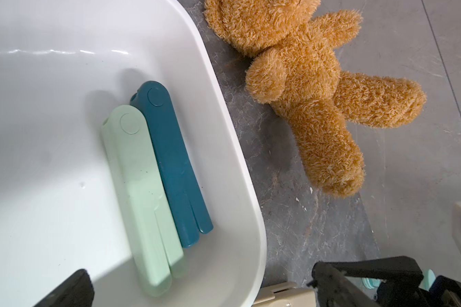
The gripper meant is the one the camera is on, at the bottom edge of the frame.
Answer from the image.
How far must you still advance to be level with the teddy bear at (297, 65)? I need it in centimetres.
Approx. 25.0 centimetres.
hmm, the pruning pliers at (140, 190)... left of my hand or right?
Left.
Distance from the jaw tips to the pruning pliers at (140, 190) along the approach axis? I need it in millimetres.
Approx. 84 millimetres.
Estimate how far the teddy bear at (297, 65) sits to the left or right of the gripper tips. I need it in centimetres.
11.8 centimetres right.
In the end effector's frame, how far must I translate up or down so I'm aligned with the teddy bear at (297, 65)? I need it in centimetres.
5.1 centimetres up.
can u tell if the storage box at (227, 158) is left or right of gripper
Right.
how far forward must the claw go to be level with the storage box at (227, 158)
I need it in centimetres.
Approx. 10.3 centimetres.
